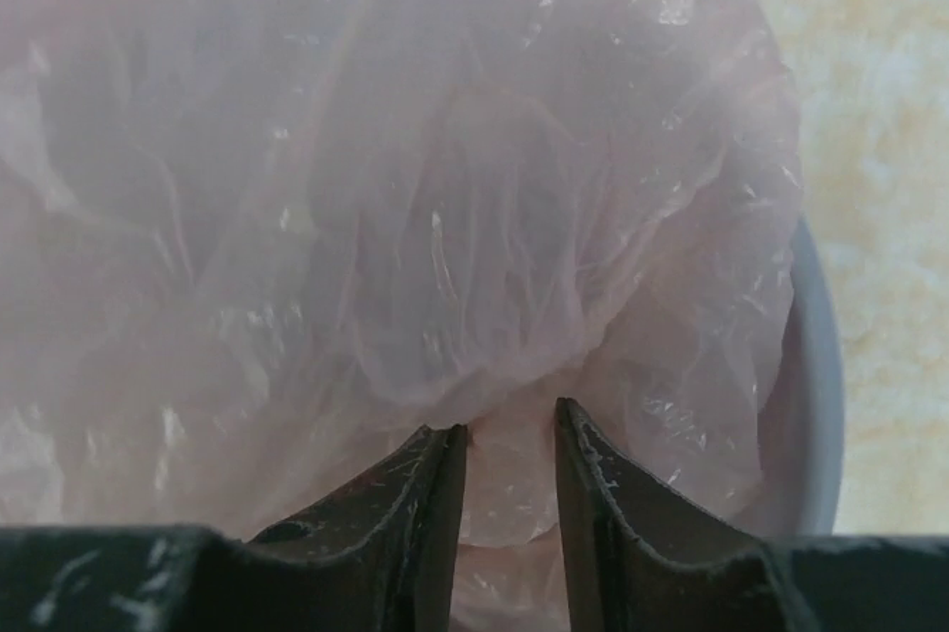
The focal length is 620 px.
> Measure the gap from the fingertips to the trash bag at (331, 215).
63 mm
